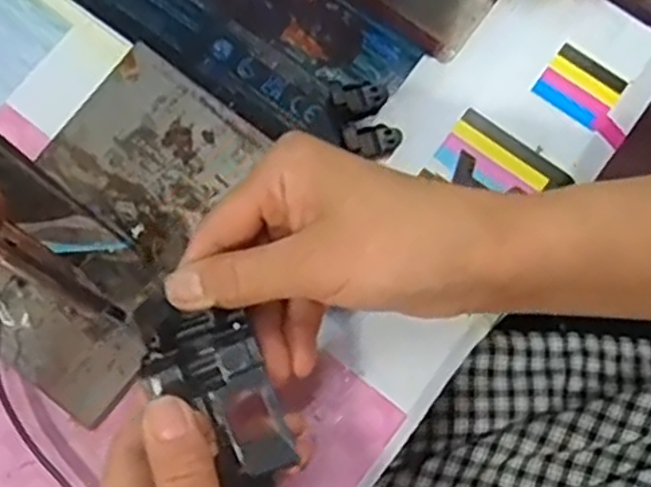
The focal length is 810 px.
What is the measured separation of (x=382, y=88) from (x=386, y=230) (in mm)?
123

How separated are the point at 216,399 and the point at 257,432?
0.065 ft

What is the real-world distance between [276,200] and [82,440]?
14.8cm

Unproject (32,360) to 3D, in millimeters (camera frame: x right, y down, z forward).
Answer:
(-126, 51, 349)

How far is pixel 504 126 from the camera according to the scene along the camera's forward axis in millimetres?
382

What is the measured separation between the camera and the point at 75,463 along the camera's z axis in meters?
0.349

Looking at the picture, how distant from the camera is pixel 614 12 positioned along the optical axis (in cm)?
39.3

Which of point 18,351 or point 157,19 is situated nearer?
point 18,351

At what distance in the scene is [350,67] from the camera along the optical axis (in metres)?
0.387

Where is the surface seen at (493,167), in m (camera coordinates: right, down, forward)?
(0.079, -0.035, 0.378)

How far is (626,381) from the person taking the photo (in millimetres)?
473

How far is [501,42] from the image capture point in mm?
390

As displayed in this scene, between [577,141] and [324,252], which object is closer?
[324,252]

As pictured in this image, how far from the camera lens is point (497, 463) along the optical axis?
0.442 meters

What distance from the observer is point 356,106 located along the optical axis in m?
0.382

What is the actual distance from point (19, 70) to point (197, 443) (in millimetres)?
210

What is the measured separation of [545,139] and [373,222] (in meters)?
0.135

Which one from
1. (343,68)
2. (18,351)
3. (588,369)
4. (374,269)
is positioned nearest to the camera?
(374,269)

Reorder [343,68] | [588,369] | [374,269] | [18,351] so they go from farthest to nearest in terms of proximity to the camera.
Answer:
1. [588,369]
2. [343,68]
3. [18,351]
4. [374,269]

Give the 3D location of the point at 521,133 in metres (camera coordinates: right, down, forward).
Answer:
(0.092, -0.052, 0.380)

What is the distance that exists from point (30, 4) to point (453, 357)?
0.858 ft

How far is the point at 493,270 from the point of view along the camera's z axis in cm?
28.4
